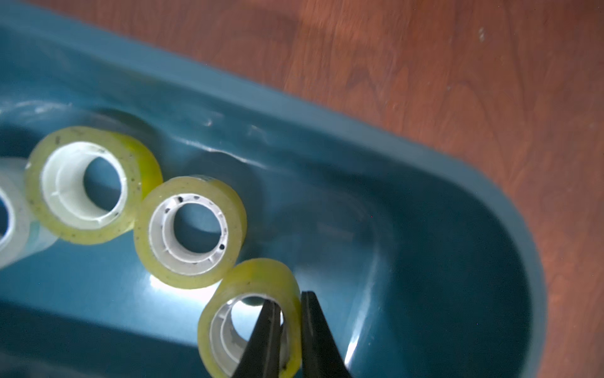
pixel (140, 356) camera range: 11.6 cm
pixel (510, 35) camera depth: 12.5 cm
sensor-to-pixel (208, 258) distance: 9.9 cm
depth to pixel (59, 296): 10.9 cm
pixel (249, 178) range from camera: 11.2 cm
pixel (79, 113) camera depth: 10.2 cm
